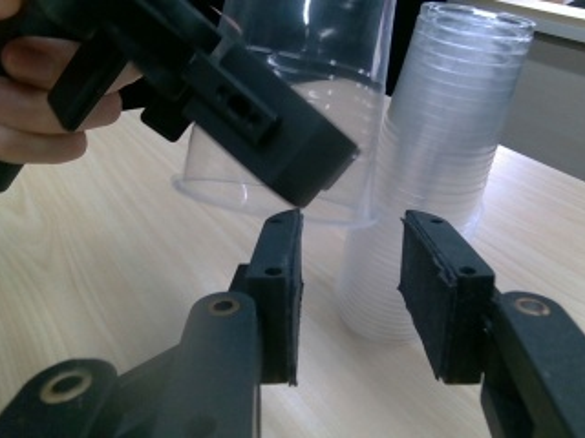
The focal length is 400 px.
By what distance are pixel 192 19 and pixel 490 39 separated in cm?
12.6

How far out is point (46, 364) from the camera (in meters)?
0.223

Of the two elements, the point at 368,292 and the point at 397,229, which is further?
the point at 368,292

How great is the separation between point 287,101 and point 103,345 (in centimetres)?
20.2

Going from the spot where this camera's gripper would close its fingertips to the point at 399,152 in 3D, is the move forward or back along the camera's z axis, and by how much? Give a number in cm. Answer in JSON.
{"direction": "forward", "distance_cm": 8.1}

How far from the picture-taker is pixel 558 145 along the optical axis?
1335 millimetres

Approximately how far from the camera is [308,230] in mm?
336

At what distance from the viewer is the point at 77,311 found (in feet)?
0.830

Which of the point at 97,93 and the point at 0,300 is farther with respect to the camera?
the point at 0,300

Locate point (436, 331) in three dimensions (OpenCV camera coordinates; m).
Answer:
(0.029, 0.023, 0.079)

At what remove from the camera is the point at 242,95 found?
96 mm

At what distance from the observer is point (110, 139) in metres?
0.442

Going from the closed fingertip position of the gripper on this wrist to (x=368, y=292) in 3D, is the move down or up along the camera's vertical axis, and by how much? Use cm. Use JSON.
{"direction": "down", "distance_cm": 3.8}

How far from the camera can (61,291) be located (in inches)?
10.45

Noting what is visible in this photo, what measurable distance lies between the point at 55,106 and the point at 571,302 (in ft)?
1.123

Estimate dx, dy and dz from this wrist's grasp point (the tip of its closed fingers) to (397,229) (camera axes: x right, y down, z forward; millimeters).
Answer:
(39, -1, 93)

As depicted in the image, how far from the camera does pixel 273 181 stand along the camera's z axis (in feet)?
0.327

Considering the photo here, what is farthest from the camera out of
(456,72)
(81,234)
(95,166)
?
(95,166)

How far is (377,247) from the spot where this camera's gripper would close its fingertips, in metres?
0.110

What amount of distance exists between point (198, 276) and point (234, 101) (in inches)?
8.08

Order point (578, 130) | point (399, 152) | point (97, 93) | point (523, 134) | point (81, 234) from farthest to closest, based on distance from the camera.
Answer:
point (523, 134) > point (578, 130) > point (81, 234) > point (399, 152) > point (97, 93)

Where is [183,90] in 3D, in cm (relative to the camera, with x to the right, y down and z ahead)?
(-2.7, -3.3, 10.3)

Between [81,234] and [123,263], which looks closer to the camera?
[123,263]

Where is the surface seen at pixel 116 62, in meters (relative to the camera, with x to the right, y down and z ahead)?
(-0.048, -0.043, 0.111)

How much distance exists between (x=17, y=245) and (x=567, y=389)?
34.0 cm

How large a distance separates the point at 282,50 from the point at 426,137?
0.088 meters

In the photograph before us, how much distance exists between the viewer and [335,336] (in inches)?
9.82
